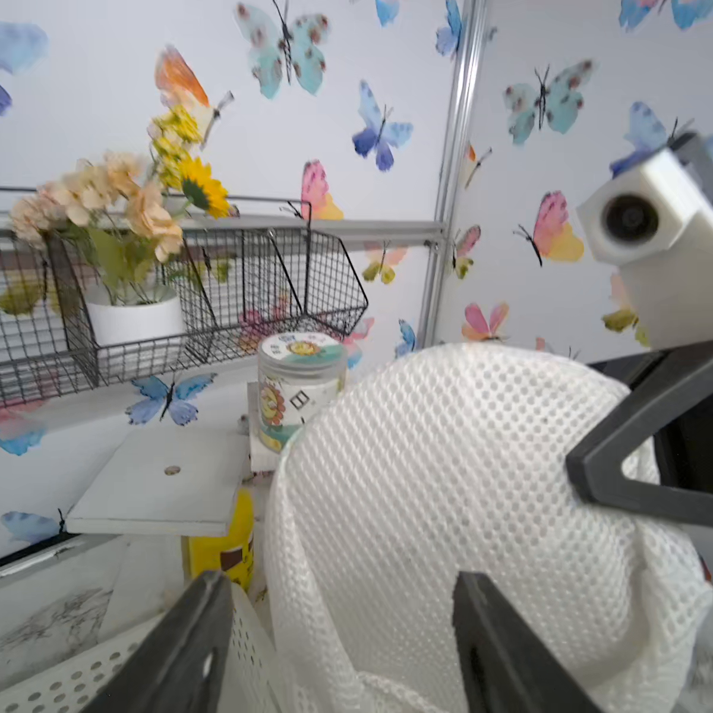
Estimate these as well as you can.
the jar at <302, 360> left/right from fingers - 0.033 m left
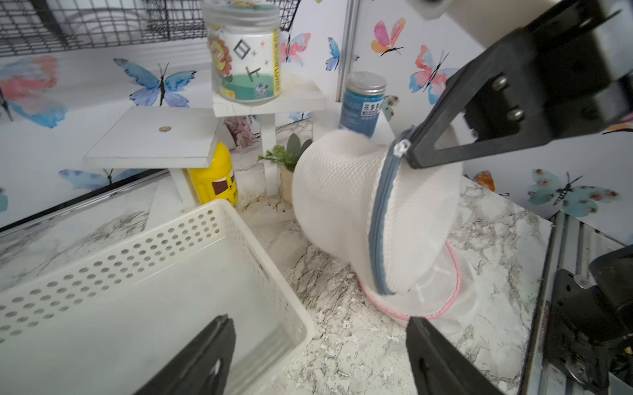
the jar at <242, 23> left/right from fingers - 0.077 m left
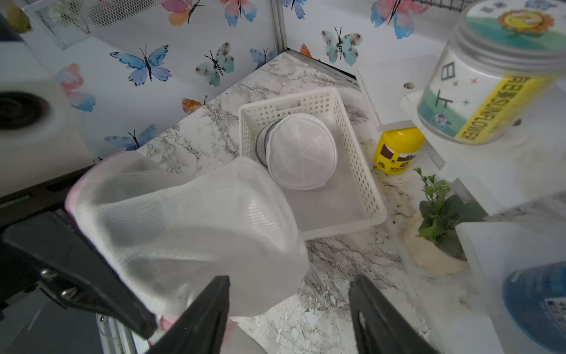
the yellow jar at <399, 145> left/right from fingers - 0.202 m right
